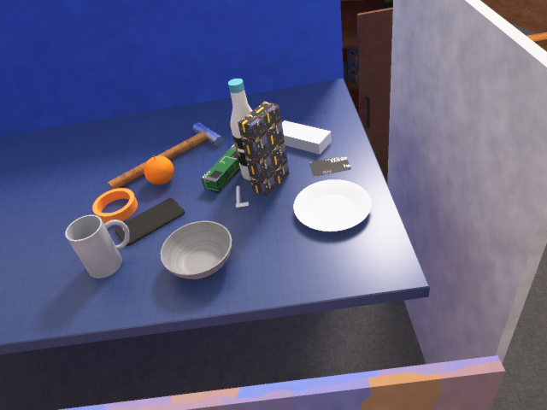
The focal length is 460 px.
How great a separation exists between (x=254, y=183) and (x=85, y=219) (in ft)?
1.151

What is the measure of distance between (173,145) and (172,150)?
6.7cm

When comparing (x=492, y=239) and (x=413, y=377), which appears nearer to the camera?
(x=413, y=377)

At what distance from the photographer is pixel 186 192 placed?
3.428 feet

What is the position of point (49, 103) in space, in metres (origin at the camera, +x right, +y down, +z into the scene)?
(-0.695, -0.314, 1.390)

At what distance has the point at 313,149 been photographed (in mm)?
1083

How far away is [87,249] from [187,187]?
0.977 feet

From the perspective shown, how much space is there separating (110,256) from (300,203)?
0.390m

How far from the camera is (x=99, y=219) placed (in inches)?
33.42

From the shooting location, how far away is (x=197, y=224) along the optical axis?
896mm

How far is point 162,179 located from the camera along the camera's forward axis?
1.050 meters

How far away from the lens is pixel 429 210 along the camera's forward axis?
1.188m

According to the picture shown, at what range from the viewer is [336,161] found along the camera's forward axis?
105.0 cm

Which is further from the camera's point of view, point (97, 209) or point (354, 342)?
point (354, 342)

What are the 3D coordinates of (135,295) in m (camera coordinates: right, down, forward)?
(-0.256, 0.167, 0.837)

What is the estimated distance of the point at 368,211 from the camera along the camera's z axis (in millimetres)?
893

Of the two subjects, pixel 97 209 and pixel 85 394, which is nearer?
pixel 97 209
